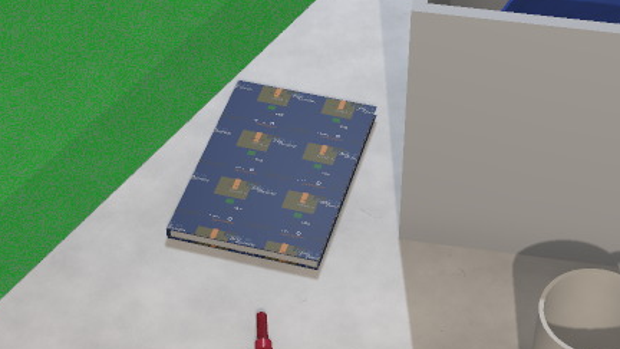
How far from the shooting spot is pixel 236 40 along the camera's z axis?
252.1 cm

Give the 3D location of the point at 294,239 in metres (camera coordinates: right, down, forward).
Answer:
(-0.011, 0.048, 1.097)

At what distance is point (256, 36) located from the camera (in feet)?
8.296

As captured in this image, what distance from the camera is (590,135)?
1003mm

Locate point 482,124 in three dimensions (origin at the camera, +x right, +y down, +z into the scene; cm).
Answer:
(11.9, -3.4, 101.3)

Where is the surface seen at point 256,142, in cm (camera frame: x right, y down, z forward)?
(-4.3, -2.5, 117.0)

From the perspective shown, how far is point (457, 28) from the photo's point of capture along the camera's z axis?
0.957 m

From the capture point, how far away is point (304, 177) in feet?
3.748

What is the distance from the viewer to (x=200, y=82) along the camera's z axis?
2.447 meters

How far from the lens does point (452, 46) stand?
3.179 ft

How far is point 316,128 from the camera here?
3.874 ft

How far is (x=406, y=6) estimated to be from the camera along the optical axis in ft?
4.279
